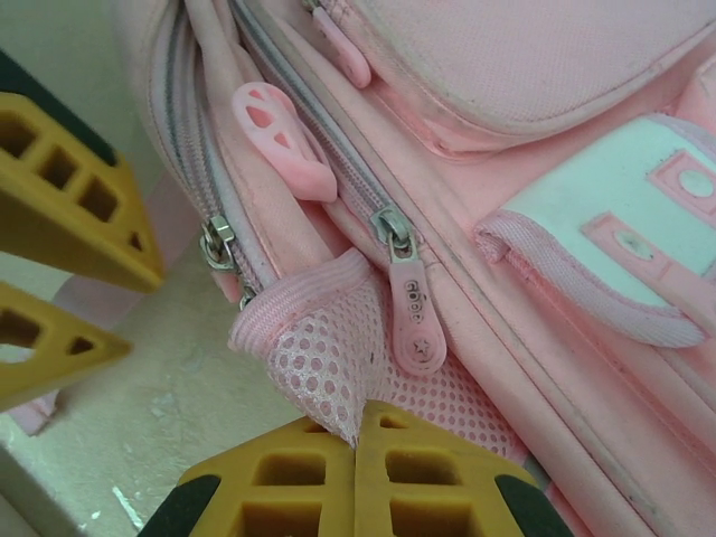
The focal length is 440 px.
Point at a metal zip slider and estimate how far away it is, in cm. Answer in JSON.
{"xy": [418, 336], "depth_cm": 11.4}
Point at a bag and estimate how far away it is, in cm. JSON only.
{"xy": [453, 200], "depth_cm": 14.2}
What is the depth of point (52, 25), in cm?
24.6
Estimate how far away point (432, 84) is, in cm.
14.6
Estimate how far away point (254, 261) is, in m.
0.10
